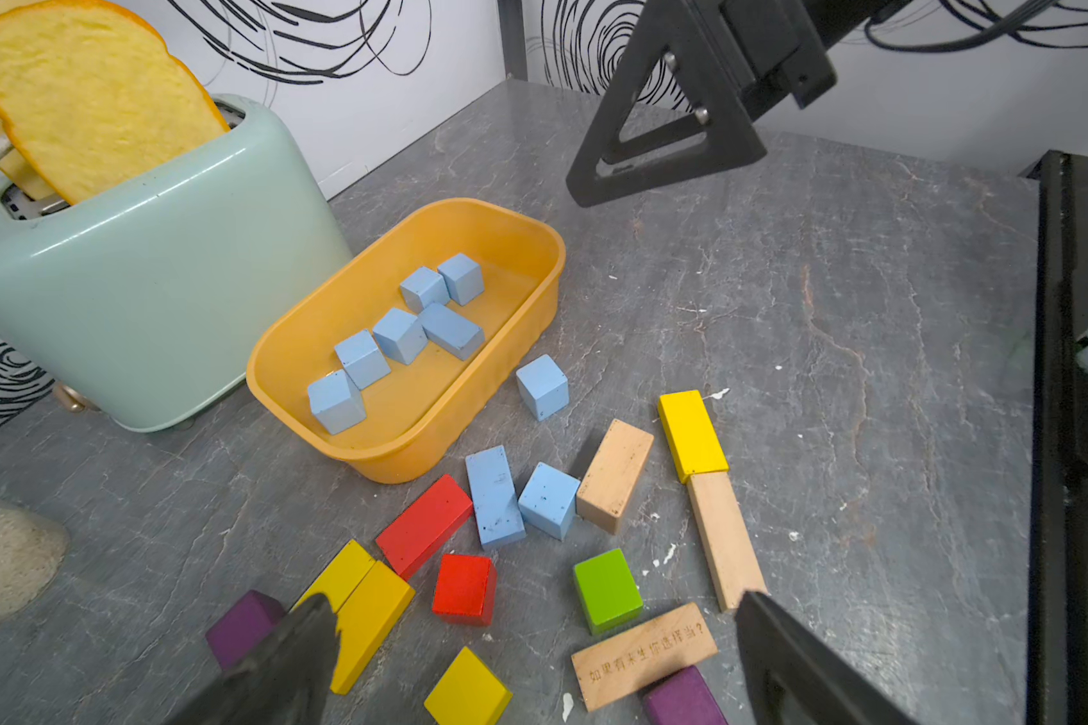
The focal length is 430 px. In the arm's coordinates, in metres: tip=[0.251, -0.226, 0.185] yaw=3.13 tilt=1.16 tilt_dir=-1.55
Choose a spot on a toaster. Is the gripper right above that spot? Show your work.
Toaster: at (156, 269)
Going straight down, the gripper lands at: (562, 680)
Gap right in the picture ~ -0.259 m
Gap up in the picture ~ 0.207 m
Picture right, in the arm's axes = (cos(yaw), sin(yaw)) = (cos(3.13), sin(3.13)) = (-1.000, 0.012)
Picture up, in the arm's axes = (-sin(yaw), cos(yaw)) = (-0.012, -1.000)
Move = gap right * picture right + gap up * picture up = -0.259 * (-1.000, 0.012) + 0.207 * (-0.012, -1.000) = (0.257, -0.210) m
Goal = tip + move = (0.251, -0.226) + (0.257, -0.210) = (0.508, -0.436) m
Distance to move = sqrt(0.257**2 + (-0.210)**2) = 0.332 m
Lined up (within 0.02 m)? 0.332 >= 0.02, so no
